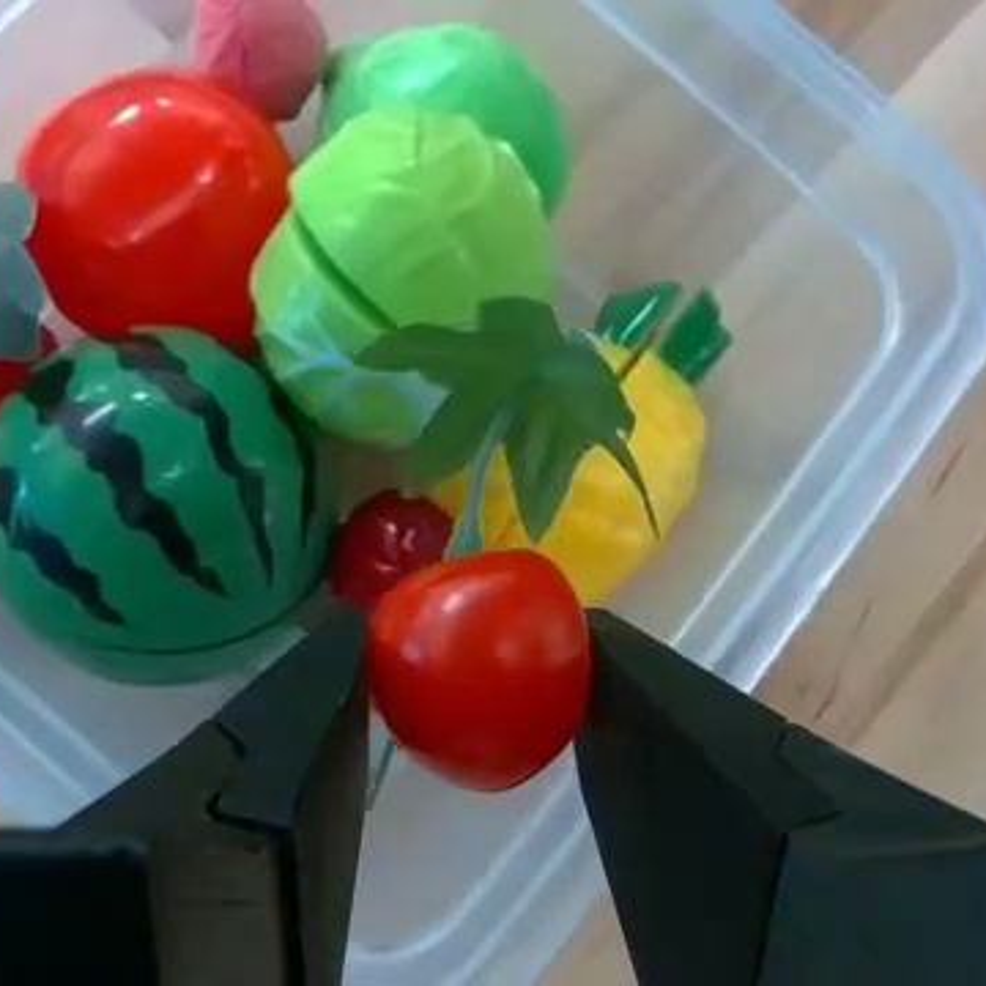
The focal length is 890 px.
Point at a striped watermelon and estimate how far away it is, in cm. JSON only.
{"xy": [138, 494], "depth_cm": 13.0}
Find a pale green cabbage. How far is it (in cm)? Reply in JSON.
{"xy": [398, 269], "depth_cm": 12.8}
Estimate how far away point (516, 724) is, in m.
0.09
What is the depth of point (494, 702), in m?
0.09
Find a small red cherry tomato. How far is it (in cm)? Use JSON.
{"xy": [477, 661], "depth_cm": 8.9}
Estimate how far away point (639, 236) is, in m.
0.21
